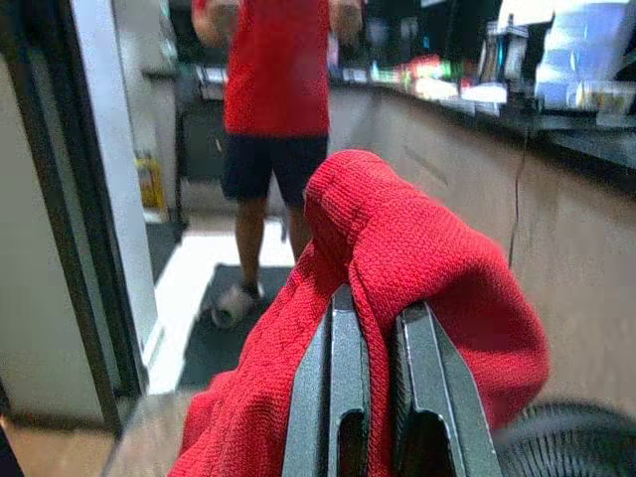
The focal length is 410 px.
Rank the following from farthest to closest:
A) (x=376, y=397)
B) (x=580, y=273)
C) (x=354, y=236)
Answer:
(x=580, y=273) > (x=354, y=236) > (x=376, y=397)

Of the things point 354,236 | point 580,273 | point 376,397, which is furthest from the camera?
point 580,273

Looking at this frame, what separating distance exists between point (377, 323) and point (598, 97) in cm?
136.6

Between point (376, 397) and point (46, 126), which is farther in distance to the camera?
point (46, 126)

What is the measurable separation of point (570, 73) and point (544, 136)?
22.59 inches

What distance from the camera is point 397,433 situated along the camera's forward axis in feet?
0.241

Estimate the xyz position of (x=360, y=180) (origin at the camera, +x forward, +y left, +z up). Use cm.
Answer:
(11.2, -1.0, 1.6)

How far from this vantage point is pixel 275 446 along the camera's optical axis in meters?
0.083

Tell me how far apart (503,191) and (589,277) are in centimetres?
32.3

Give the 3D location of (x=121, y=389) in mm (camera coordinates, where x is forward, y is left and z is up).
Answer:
(1109, 554, -418)

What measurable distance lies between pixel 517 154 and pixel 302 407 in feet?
3.233

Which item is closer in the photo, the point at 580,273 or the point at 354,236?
the point at 354,236

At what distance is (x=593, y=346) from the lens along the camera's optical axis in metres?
0.702

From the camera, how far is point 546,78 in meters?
1.289

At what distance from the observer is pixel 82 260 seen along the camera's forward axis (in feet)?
2.901

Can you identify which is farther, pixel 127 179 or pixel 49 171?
pixel 127 179

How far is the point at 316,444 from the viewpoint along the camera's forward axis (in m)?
0.064

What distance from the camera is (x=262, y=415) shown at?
0.276ft

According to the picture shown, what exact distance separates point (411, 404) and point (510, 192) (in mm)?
985

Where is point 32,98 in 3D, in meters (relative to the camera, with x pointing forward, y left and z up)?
(0.710, 0.513, 0.245)

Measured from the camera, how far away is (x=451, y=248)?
0.296 ft

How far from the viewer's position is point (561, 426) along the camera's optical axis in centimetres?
44.0

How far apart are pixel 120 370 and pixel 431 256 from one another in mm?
1202
